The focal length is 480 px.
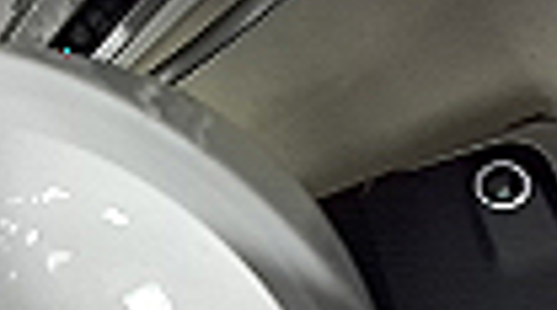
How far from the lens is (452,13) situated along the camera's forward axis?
859 mm

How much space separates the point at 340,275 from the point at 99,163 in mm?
90

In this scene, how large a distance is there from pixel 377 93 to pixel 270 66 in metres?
0.264

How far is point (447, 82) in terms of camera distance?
865mm

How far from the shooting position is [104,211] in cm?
16.8

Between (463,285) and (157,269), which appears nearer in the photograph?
(157,269)

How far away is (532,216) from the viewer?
0.535 metres

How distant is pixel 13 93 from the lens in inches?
5.30

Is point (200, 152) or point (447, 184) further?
point (447, 184)

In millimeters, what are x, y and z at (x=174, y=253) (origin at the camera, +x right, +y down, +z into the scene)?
(-37, 36, 170)

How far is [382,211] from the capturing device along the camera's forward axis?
634 mm

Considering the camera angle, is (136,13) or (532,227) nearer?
(136,13)

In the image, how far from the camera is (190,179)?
0.133 metres

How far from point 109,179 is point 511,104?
783 millimetres

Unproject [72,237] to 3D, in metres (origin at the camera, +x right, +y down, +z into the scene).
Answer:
(-0.075, 0.030, 0.170)

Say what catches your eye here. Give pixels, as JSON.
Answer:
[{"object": "pale whitish bowl", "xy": [34, 259]}]

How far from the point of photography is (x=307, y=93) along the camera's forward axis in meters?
1.026

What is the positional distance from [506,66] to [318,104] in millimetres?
349
